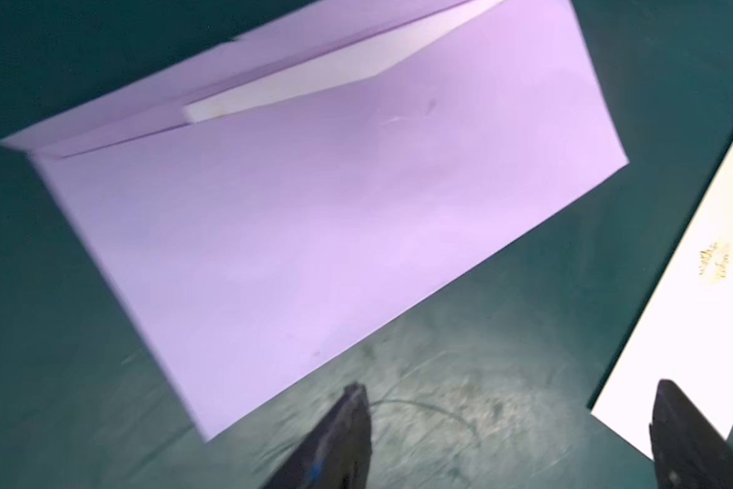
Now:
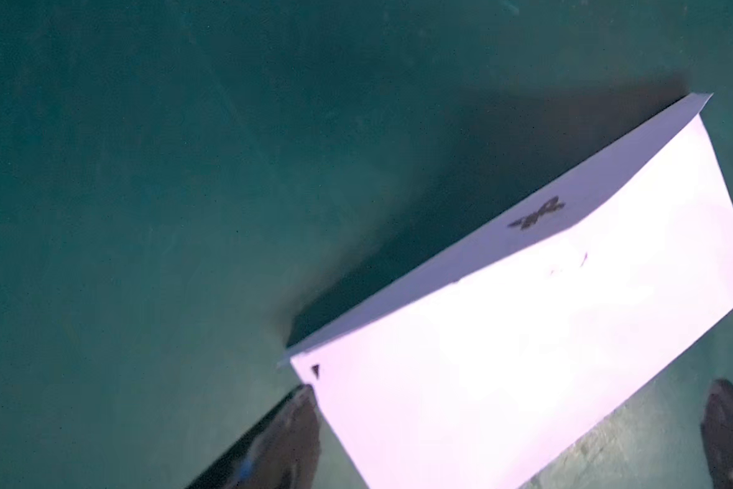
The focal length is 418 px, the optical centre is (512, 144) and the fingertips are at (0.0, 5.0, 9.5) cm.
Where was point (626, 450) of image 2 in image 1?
[482, 330]
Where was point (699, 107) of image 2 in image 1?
out of view
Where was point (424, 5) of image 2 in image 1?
out of view
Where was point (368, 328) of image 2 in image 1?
[133, 128]
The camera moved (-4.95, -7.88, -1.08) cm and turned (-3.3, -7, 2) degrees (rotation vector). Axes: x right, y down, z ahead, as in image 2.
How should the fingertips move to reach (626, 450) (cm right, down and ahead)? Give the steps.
Same point in image 1: (482, 330)
Lens distortion: small
Corrected for the turn = (482, 330) rotated by (3.3, 7, -2) degrees = (539, 302)
Shift in y = 302 - 450 = -148 px
Pixels from centre = 302 - 144 = 158 px
Depth = (focal length × move down - pixels from centre × move ahead) / shift = (418 × (-7.88) - 158 × (-1.08)) / (-148) = (-3293.84 - (-170.64)) / (-148) = -3123.2 / (-148) = 21.1 cm
Right of the camera ≈ 5.8 cm
Down from the camera ≈ 14.4 cm
From the fingertips = (right, down, depth) - fingertips = (5.8, 14.4, 21.1) - (0.0, 5.0, 9.5) = (5.8, 9.4, 11.6) cm
Between the fingers? no
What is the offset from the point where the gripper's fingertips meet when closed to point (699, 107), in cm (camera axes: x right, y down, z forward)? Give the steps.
Same point in image 1: out of view, so can't triangulate
Depth by eye ≈ 21.4 cm
Right of the camera = (x - centre x) × depth / focal length = (699 - 512) × 21.4 / 418 = 9.6 cm
Down from the camera = (y - centre y) × depth / focal length = (107 - 144) × 21.4 / 418 = -1.9 cm
From the fingertips = (right, down, depth) - fingertips = (9.6, -1.9, 21.4) - (0.0, 5.0, 9.5) = (9.6, -6.9, 11.9) cm
Between the fingers? no
